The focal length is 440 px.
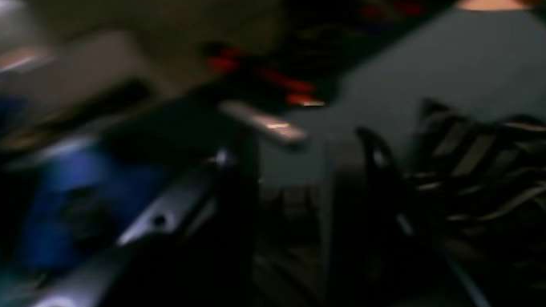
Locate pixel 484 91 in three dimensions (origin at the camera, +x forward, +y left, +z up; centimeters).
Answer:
(56.9, -28.2, 8.2)

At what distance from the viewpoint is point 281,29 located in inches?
24.14

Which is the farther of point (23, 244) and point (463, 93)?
point (463, 93)

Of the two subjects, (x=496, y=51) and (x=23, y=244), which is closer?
(x=23, y=244)

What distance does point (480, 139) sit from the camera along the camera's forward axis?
51.3cm

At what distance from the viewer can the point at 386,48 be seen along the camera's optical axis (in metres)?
0.604

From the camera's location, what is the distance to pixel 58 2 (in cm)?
53.3

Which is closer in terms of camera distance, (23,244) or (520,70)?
(23,244)

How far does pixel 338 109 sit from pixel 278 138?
0.293 ft

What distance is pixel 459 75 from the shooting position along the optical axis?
22.89 inches

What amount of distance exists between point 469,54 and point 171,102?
409mm

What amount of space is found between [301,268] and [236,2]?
0.404 metres

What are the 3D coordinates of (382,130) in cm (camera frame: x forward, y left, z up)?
(53.4, -13.7, 2.8)

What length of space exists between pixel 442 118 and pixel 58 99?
1.523 feet

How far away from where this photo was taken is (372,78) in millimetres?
576

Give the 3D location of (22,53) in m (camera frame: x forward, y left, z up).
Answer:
(0.558, 0.304, 0.121)

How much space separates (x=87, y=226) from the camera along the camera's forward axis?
41.6cm

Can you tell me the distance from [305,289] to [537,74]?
44.6cm

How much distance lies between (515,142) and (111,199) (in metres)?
0.456

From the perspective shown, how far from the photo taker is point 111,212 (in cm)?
42.1

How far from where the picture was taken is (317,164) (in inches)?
19.85
